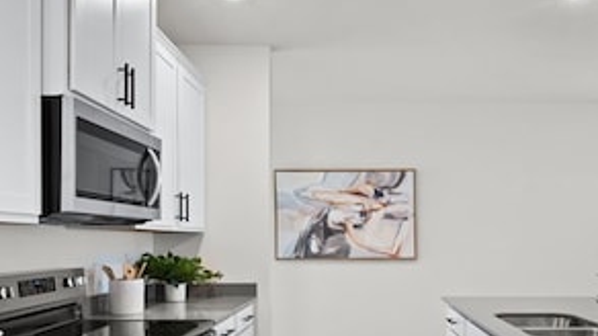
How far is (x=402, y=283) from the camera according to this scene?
590cm

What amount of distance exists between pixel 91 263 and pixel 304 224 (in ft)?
9.44

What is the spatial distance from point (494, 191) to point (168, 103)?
3.48 meters

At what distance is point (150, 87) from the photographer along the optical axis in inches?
115

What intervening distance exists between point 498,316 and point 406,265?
2870 millimetres

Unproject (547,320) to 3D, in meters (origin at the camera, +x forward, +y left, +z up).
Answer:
(3.10, -1.23, -0.75)

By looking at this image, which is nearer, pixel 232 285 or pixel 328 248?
pixel 232 285

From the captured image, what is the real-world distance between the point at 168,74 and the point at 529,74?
2.81 meters

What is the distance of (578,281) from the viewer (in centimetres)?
579

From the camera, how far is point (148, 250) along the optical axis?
4127 mm

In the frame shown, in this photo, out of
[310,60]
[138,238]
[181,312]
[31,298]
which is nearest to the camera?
[31,298]

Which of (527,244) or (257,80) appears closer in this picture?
(257,80)

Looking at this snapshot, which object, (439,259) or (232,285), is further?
(439,259)

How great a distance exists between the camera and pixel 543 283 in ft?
19.1

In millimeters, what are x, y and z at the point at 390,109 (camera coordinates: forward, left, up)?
(6073, -843, 519)

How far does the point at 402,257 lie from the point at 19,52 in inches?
176

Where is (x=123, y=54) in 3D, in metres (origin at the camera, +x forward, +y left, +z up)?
(2.61, 0.65, 0.41)

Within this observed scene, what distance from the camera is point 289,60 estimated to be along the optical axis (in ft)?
15.5

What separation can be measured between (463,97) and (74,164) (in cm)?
432

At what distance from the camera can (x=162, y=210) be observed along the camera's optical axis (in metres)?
3.42

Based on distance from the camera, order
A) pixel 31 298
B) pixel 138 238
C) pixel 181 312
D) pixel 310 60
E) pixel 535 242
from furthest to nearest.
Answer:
pixel 535 242 > pixel 310 60 > pixel 138 238 > pixel 181 312 > pixel 31 298

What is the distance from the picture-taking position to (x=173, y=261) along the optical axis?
3.83 meters

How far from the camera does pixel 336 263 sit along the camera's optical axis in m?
5.96
